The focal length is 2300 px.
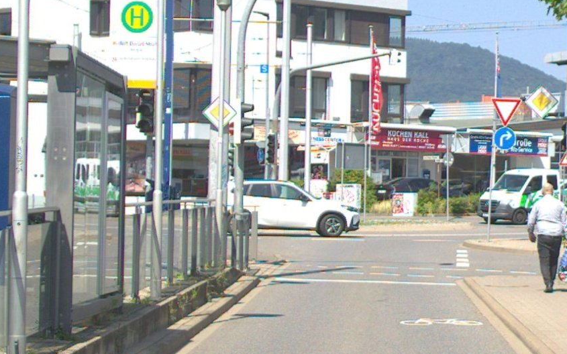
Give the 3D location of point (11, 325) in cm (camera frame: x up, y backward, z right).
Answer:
(-103, -1613, -189)

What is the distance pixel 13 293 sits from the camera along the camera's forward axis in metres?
16.1

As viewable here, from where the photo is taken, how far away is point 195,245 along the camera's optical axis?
2845cm

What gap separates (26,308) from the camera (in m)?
16.2

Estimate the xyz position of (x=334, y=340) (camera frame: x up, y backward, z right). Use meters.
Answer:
(-1.67, -23.50, 0.52)

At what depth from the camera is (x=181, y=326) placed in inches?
945

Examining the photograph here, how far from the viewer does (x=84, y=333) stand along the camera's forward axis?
18462 millimetres

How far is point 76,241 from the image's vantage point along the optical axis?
1842 centimetres

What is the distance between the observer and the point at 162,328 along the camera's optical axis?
2240cm

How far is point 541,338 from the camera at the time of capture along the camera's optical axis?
23.7 m

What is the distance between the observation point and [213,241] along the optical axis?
31.8 metres
